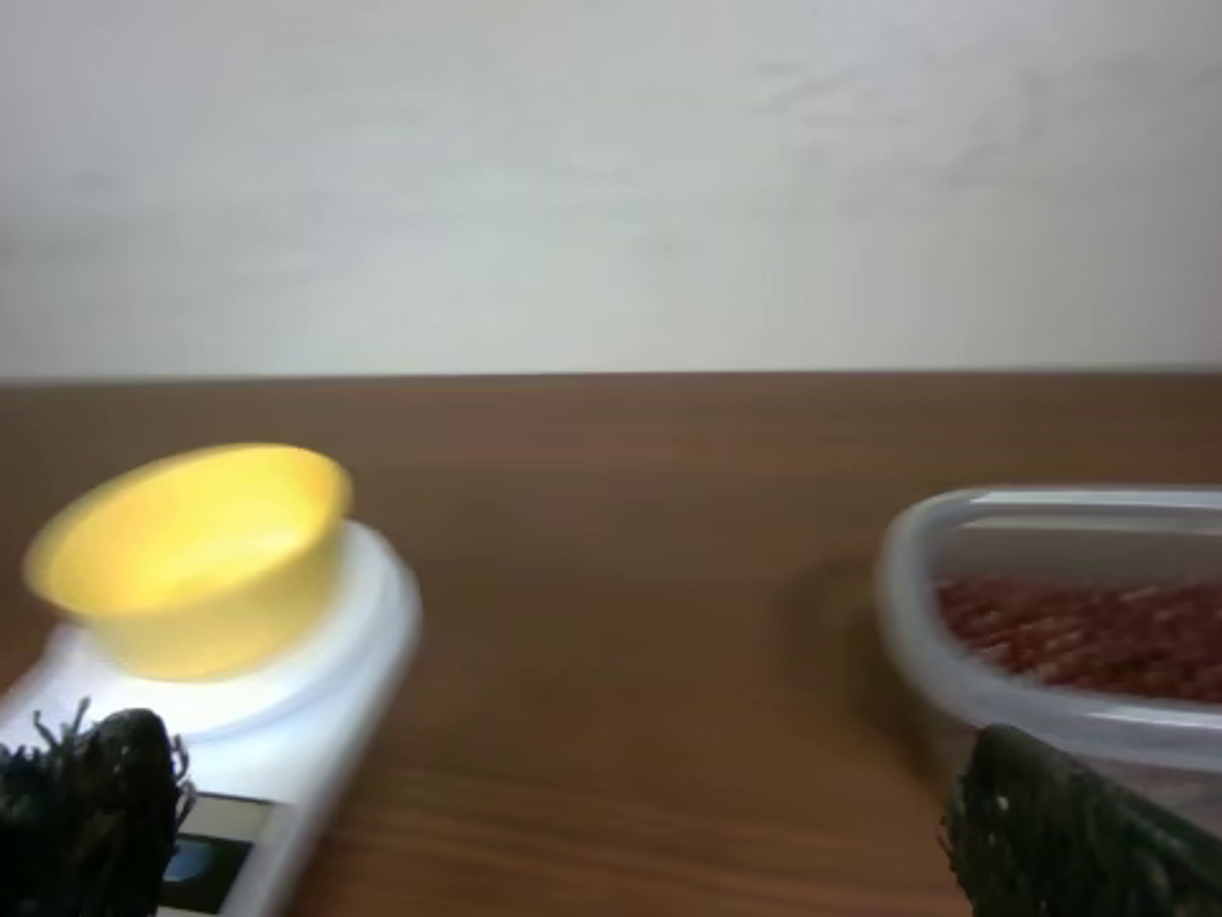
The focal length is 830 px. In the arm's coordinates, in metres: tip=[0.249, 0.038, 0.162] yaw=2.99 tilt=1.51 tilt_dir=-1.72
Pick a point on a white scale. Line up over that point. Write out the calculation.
White scale: at (273, 724)
Going straight down, the gripper lands: below the image
Gap right in the image ~ -0.135 m
Gap up in the image ~ 0.160 m
Image right, in the arm's axes = (cos(yaw), sin(yaw)) = (cos(2.99), sin(2.99)) = (-0.989, 0.151)
Image up, in the arm's axes = (-sin(yaw), cos(yaw)) = (-0.151, -0.989)
Move = gap right * image right + gap up * image up = -0.135 * (-0.989, 0.151) + 0.160 * (-0.151, -0.989) = (0.109, -0.179) m
New position = tip + move = (0.249, 0.038) + (0.109, -0.179) = (0.358, -0.141) m
Length of the move = sqrt(0.109**2 + (-0.179)**2) = 0.210 m
Lined up before moving (within 0.02 m)? 0.210 >= 0.02, so no
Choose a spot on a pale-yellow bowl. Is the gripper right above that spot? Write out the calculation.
Pale-yellow bowl: at (184, 559)
Going straight down, the gripper lands: below the image
Gap right in the image ~ -0.198 m
Gap up in the image ~ 0.245 m
Image right, in the arm's axes = (cos(yaw), sin(yaw)) = (cos(2.99), sin(2.99)) = (-0.989, 0.151)
Image up, in the arm's axes = (-sin(yaw), cos(yaw)) = (-0.151, -0.989)
Move = gap right * image right + gap up * image up = -0.198 * (-0.989, 0.151) + 0.245 * (-0.151, -0.989) = (0.159, -0.272) m
New position = tip + move = (0.249, 0.038) + (0.159, -0.272) = (0.408, -0.234) m
Length of the move = sqrt(0.159**2 + (-0.272)**2) = 0.315 m
Lined up (within 0.02 m)? 0.315 >= 0.02, so no
